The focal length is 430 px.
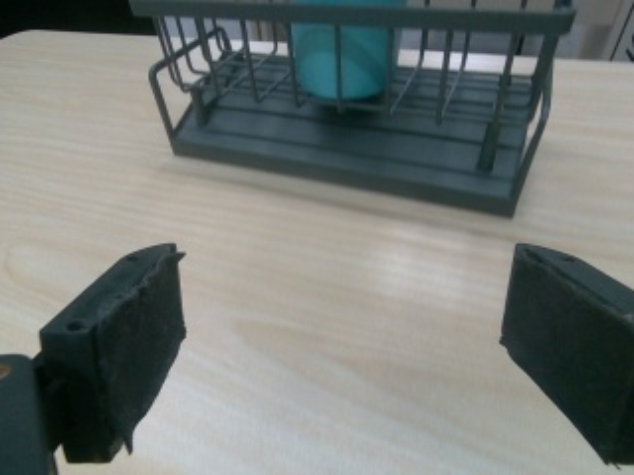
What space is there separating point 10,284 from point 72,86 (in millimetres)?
273

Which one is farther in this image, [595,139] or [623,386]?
[595,139]

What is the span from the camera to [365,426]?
6.57 inches

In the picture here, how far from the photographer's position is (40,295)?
0.224 metres

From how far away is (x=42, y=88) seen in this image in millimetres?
422

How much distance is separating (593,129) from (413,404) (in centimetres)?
24.9

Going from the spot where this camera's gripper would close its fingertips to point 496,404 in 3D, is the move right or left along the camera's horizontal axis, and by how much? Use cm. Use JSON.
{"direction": "right", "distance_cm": 6.5}

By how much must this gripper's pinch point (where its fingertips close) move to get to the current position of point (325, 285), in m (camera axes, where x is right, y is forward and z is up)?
(-0.001, 0.106, -0.018)

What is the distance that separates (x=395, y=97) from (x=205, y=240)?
152 millimetres

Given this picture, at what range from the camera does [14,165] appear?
321 mm

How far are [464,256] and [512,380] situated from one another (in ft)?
0.230

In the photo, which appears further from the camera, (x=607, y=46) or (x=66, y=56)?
(x=607, y=46)

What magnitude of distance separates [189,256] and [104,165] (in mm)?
129

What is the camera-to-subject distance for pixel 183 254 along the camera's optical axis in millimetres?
232

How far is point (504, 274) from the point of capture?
0.217 metres

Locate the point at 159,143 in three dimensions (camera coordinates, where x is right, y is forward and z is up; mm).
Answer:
(-122, 329, 73)

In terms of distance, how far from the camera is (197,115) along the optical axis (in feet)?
0.991

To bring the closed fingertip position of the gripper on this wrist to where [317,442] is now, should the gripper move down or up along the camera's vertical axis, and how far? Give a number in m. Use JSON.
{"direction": "down", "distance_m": 0.072}

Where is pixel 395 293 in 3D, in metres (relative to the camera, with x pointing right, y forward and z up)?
(0.038, 0.212, -0.028)

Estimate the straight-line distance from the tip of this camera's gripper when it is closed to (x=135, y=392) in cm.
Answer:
5.7

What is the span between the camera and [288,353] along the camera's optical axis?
19.2cm

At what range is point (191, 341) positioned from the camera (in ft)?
0.651

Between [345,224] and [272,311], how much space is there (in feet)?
0.234

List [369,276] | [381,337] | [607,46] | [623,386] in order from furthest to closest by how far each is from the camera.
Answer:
1. [607,46]
2. [369,276]
3. [381,337]
4. [623,386]

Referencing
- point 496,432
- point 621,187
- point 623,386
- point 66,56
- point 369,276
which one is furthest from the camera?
point 66,56

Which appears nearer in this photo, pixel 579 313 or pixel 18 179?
pixel 579 313

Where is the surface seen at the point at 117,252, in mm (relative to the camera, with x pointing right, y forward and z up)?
(-115, 244, -9)
